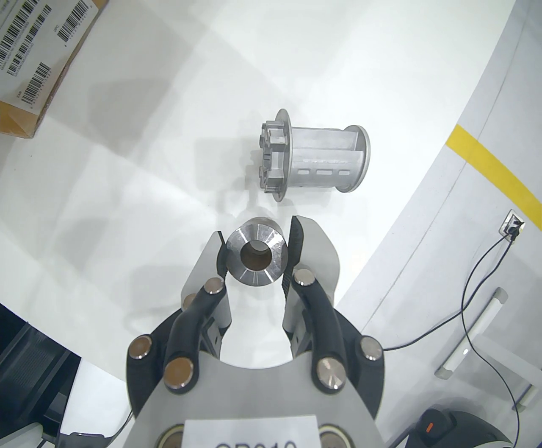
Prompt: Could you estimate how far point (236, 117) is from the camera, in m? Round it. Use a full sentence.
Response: Relative to the camera, point (236, 117) sits at a depth of 0.16 m.

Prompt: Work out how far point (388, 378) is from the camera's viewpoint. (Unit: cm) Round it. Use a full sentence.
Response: Relative to the camera, point (388, 378) sits at a depth of 84 cm.

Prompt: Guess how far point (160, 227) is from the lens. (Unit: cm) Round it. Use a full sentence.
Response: From the lens, point (160, 227) is about 18 cm away.

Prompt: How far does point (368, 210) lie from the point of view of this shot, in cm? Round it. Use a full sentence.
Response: Point (368, 210) is at a depth of 18 cm.

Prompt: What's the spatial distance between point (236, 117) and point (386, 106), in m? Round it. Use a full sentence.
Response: The 3D distance between point (236, 117) and point (386, 106) comes to 0.13 m.

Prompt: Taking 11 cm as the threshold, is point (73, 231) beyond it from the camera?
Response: Yep

